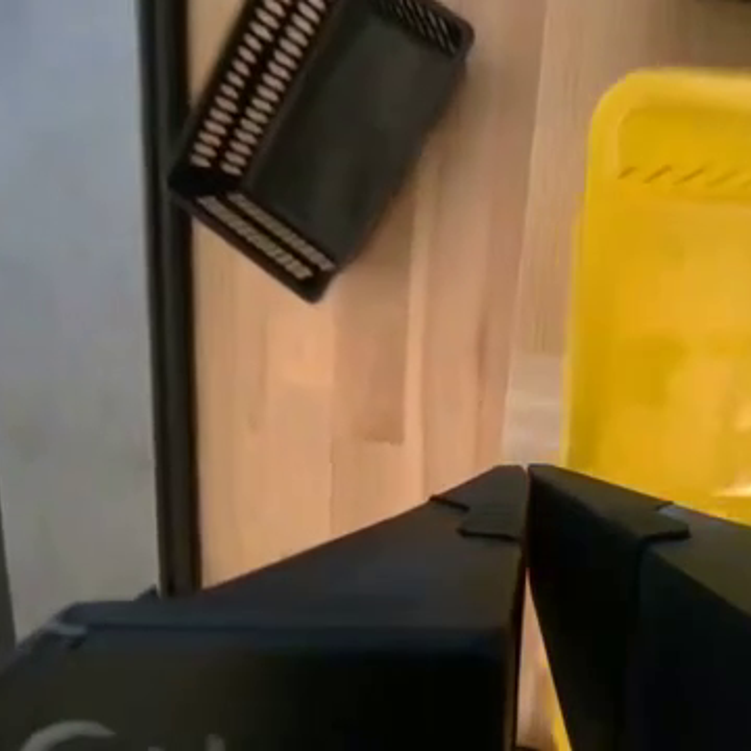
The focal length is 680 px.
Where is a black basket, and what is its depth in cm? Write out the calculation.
Pixel: (336, 74)
Edges: (217, 64), (406, 170)
Size in pixels = sqrt((406 - 217)^2 + (170 - 64)^2) = 217 px
Actual size ≈ 11.1 cm
Distance from the camera = focal length * actual size / size in pixels = 680 * 11.1 / 217 = 34.8 cm
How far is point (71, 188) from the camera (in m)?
1.431
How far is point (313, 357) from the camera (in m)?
0.420
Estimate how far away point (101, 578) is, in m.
1.596
